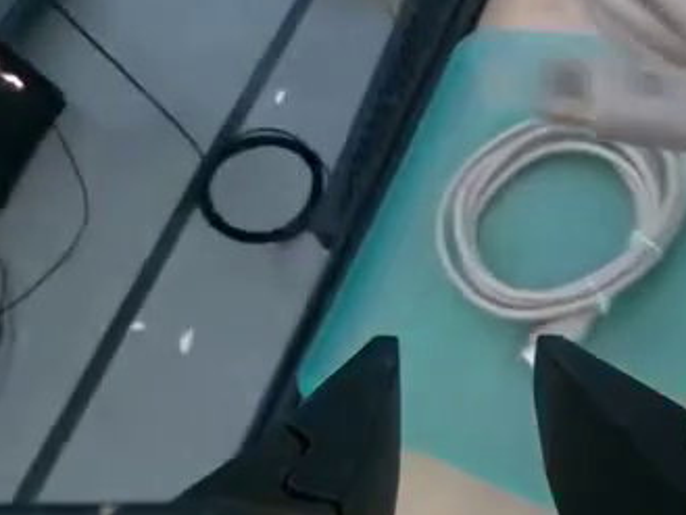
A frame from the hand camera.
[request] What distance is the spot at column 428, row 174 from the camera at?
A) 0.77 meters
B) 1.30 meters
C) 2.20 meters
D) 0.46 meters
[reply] D) 0.46 meters
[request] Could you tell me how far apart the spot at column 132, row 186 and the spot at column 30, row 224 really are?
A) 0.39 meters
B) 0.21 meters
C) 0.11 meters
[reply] A) 0.39 meters
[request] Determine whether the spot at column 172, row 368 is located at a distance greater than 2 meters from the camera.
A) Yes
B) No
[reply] B) No
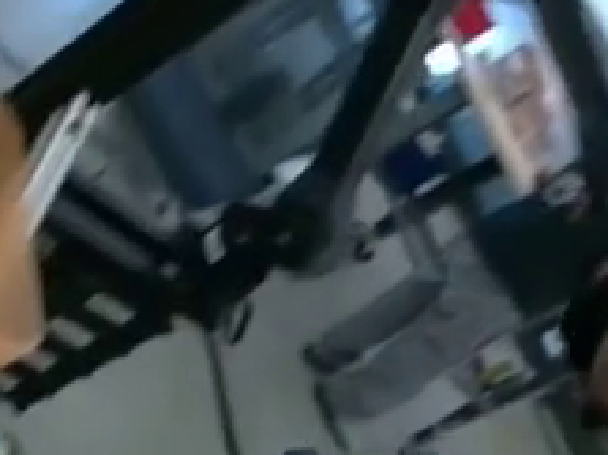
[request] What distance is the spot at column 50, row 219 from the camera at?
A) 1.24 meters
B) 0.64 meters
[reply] B) 0.64 meters
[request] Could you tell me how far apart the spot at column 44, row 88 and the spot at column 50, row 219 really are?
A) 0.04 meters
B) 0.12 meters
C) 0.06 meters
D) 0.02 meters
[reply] B) 0.12 meters
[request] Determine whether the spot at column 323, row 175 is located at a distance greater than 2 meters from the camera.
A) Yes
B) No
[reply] B) No
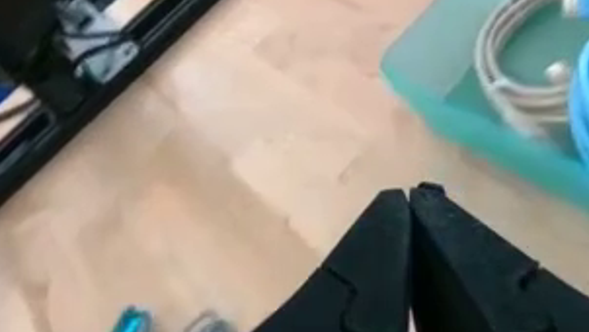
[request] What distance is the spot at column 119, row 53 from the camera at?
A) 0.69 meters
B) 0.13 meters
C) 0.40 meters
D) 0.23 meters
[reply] A) 0.69 meters
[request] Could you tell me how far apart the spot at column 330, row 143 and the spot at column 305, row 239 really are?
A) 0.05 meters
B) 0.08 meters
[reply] B) 0.08 meters
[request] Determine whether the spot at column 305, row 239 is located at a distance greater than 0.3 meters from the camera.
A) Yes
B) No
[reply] A) Yes
